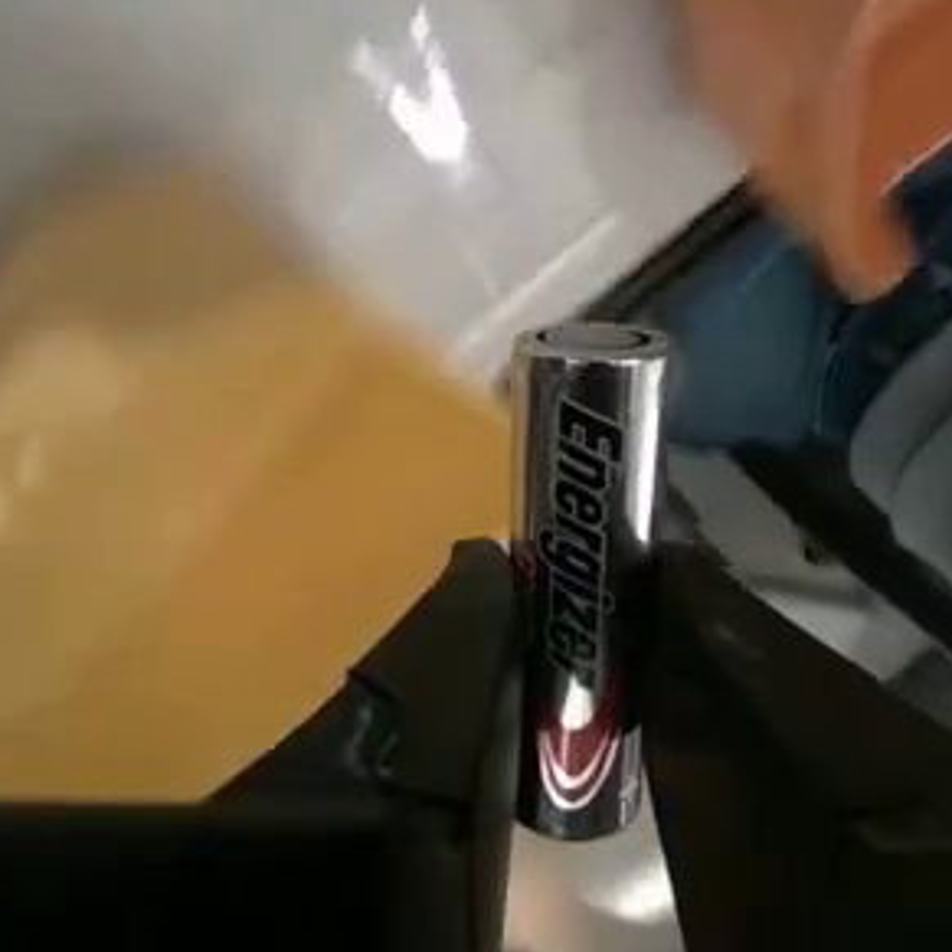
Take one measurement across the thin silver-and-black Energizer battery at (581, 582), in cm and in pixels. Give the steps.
True size ≈ 1.1 cm
Opposite edges: (521, 582), (646, 582)
Size in pixels = 646 - 521 = 125 px
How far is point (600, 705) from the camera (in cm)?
9.1
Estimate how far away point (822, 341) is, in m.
0.87
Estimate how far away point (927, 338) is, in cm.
84.8
